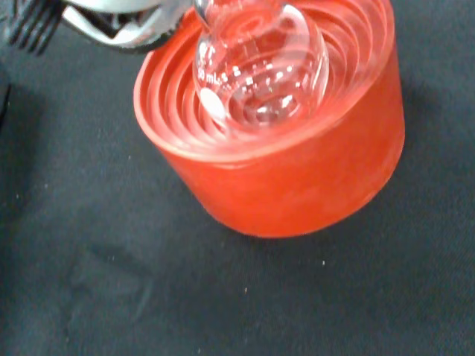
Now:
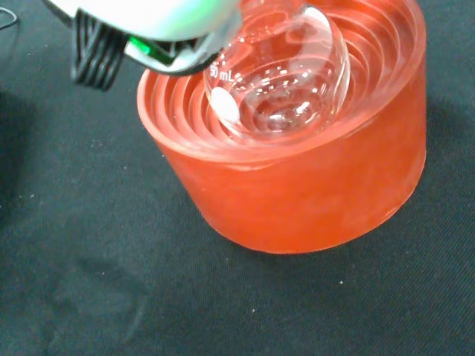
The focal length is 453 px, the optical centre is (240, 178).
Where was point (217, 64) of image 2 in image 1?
[203, 66]
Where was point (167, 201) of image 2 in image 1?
[168, 189]
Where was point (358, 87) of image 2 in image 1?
[337, 79]
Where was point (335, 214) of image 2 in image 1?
[315, 203]
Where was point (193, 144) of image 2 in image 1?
[185, 143]
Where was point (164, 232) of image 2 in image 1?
[166, 219]
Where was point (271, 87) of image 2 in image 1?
[254, 85]
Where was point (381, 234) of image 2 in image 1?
[360, 218]
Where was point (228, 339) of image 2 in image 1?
[223, 316]
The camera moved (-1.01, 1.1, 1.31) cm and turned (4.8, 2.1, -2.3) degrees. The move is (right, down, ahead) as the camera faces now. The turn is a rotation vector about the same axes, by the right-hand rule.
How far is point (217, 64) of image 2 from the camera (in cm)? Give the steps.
Same point in image 1: (203, 66)
Lens distortion: small
Without the rotation = (203, 66) rotated by (-4.8, -2.1, 2.3) degrees = (191, 104)
Disparity in y = 104 - 64 = 40 px
Pixels from centre = 104 - 178 = -74 px
Depth = (focal length × move down - pixels from centre × move ahead) / disparity = (453 × 1.1 - (-74) × 1.31) / 40 = (498.3 - (-96.94)) / 40 = 595.24 / 40 = 14.9 cm
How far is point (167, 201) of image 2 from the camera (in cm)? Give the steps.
Same point in image 1: (168, 189)
Lens distortion: small
Without the rotation = (168, 189) rotated by (-4.8, -2.1, 2.3) degrees = (149, 224)
Disparity in y = 224 - 201 = 23 px
Pixels from centre = 224 - 178 = 46 px
Depth = (focal length × move down - pixels from centre × move ahead) / disparity = (453 × 1.1 - 46 × 1.31) / 23 = (498.3 - 60.26) / 23 = 438.04 / 23 = 19.0 cm
